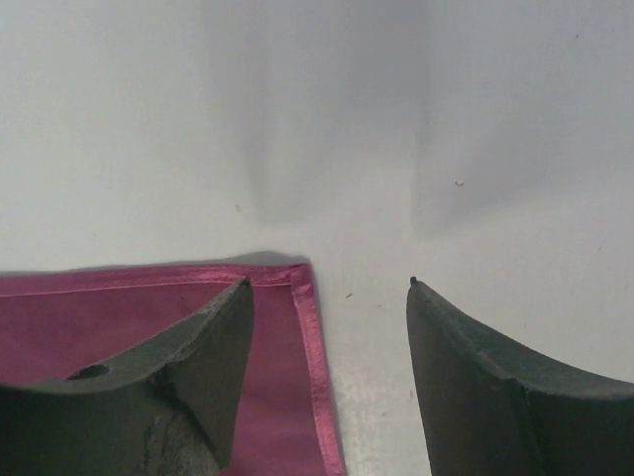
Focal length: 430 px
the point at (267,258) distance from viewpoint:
171 mm
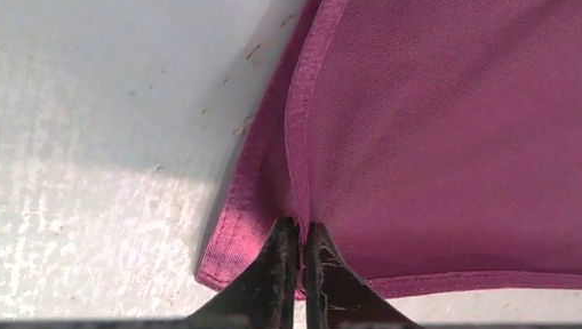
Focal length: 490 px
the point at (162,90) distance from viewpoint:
121 mm
